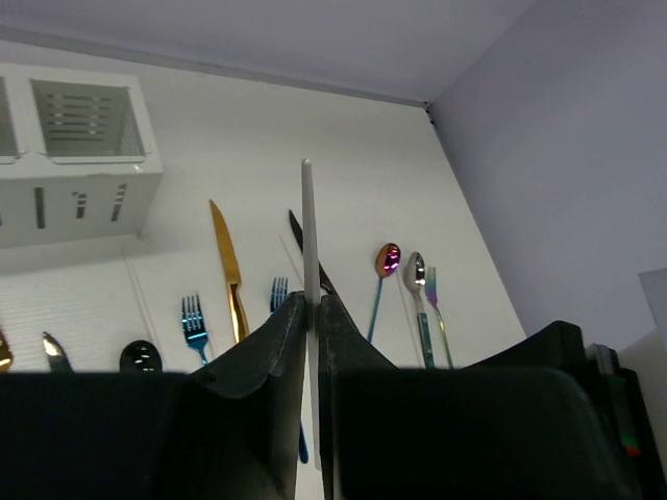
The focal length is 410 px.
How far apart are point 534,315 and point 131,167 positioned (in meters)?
0.742

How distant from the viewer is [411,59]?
0.769 metres

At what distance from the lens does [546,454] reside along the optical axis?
0.096ft

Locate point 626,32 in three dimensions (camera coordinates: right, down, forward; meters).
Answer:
(0.461, -0.347, 0.625)

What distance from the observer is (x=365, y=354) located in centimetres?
8.8

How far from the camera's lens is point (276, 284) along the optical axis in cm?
51.6

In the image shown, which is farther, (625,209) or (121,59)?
(625,209)

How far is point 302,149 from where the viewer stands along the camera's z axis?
2.099 feet

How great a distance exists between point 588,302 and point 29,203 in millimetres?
802

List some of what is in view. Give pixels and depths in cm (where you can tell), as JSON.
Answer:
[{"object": "pale chopstick", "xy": [307, 228]}, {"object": "iridescent fork", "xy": [433, 293], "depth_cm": 65.8}, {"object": "silver spoon", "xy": [415, 272], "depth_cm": 63.1}, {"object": "pink-purple spoon", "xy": [387, 260], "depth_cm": 61.0}]

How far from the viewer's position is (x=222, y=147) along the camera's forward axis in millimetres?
561

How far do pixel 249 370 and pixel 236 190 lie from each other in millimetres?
492

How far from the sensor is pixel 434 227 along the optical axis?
73.2 centimetres

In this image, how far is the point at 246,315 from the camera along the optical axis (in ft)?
1.580

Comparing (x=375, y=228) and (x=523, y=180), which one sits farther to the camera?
(x=523, y=180)

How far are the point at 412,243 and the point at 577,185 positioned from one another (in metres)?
0.311

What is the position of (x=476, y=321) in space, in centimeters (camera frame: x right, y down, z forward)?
(25.0, 11.1, 69.0)

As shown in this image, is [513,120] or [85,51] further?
[513,120]
